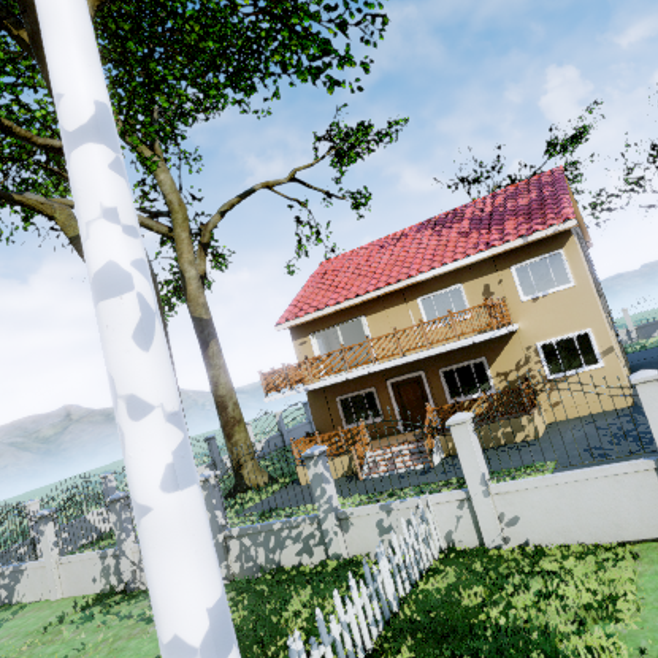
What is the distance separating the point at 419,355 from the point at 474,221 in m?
7.34

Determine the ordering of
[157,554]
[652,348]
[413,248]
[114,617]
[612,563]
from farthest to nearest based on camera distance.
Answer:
[652,348] > [413,248] > [114,617] > [612,563] > [157,554]

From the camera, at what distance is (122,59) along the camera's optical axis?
12.4 m

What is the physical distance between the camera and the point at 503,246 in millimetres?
17942

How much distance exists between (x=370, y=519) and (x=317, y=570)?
1.46 m

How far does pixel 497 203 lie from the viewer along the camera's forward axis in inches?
844

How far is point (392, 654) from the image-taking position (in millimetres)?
7069

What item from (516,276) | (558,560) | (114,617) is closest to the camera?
(558,560)

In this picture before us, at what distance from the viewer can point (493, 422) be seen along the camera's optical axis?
683 inches

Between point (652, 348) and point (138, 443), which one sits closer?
point (138, 443)

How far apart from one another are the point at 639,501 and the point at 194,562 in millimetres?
8447

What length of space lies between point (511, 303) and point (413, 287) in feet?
13.3

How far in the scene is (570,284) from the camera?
17.4m

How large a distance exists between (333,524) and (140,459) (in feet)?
31.8

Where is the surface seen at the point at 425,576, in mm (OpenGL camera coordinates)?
(1721, -4179, -9051)

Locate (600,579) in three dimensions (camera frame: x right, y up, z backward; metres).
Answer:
(3.96, -3.59, -7.34)

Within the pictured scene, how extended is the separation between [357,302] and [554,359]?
8101 mm

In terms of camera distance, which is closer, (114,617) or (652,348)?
(114,617)

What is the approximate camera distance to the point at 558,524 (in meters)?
8.77

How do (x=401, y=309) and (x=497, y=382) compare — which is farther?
(x=401, y=309)

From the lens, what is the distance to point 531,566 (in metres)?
8.31

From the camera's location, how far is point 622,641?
20.0 ft

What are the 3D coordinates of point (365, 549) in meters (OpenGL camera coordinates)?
(0.83, -4.41, -10.85)
